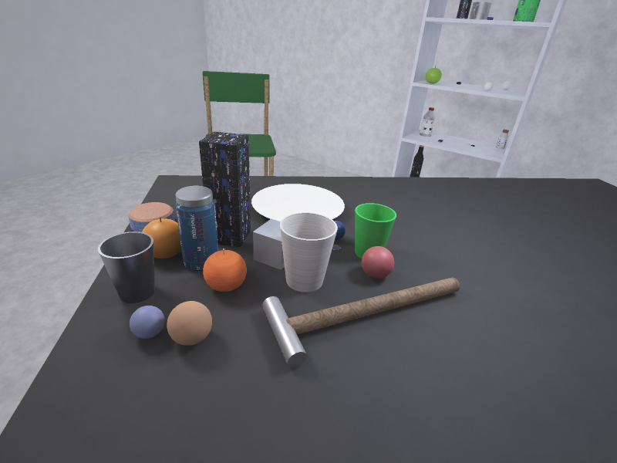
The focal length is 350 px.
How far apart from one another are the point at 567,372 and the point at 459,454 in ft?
0.72

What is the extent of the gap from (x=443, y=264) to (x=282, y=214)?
358 millimetres

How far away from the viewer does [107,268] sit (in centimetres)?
48.8

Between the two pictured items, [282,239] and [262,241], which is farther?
[262,241]

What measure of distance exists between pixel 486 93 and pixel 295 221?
5.116 feet

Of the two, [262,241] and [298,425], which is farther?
[262,241]

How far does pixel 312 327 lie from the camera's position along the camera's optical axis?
1.589ft

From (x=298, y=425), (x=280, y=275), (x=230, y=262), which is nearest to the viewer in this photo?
(x=298, y=425)

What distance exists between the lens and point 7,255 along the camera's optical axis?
1.79 meters

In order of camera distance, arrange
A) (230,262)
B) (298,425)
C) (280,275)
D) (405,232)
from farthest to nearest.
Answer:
(405,232), (280,275), (230,262), (298,425)

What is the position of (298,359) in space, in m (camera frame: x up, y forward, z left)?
(-0.161, 0.437, 0.013)

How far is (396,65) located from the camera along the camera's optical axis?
263.4 cm

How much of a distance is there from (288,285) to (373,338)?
166 mm

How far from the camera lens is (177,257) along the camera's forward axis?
2.075 feet

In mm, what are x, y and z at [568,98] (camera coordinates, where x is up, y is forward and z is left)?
(825, 2145, -1609)

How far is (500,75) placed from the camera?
229.1 cm

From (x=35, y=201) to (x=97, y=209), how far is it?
0.46 meters

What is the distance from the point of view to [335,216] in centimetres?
77.4

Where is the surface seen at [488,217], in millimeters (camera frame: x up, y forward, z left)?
(36, 867, -451)

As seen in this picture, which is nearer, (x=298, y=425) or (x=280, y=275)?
(x=298, y=425)

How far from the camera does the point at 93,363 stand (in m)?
0.43

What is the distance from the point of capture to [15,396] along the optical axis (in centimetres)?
114.6

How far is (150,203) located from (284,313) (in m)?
0.42
